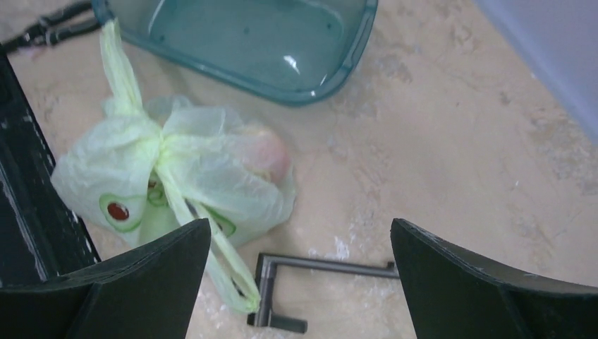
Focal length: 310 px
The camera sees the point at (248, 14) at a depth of 50cm.
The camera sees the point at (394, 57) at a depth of 49cm.
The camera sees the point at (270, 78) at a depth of 47cm.
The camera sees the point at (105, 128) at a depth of 28cm.
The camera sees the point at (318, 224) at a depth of 43cm.
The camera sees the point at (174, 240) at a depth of 11cm.
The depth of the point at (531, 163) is 46cm.
